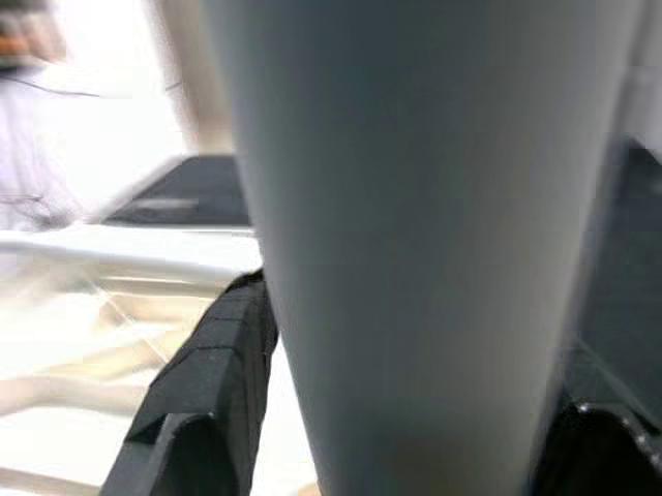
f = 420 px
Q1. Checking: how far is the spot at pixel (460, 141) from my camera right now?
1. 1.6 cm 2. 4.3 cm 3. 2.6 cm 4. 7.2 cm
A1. 2

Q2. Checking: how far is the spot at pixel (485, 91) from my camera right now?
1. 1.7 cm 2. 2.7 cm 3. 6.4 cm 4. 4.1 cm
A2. 4

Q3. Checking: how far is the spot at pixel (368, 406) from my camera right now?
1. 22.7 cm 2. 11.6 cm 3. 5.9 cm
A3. 3

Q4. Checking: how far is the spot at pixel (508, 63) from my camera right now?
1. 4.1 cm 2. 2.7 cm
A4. 1

